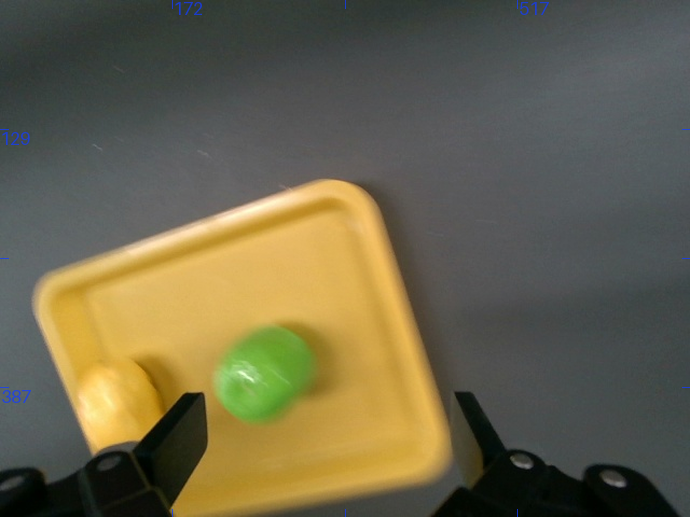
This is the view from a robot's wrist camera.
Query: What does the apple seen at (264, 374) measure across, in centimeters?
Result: 7.9
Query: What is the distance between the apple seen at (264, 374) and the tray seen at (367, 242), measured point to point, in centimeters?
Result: 12.6
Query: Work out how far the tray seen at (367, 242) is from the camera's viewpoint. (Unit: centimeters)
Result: 32.9
